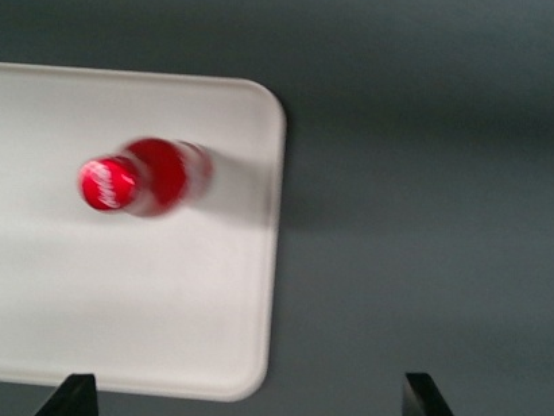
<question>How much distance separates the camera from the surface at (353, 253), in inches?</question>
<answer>17.3 inches</answer>
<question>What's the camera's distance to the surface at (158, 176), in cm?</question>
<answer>29.0 centimeters</answer>
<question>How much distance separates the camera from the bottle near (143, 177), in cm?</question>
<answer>27.2 centimeters</answer>
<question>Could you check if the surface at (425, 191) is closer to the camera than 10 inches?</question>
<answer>no</answer>
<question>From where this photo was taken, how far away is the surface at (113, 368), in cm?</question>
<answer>45.0 centimeters</answer>
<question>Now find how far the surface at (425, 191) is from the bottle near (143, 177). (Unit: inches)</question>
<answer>10.0 inches</answer>
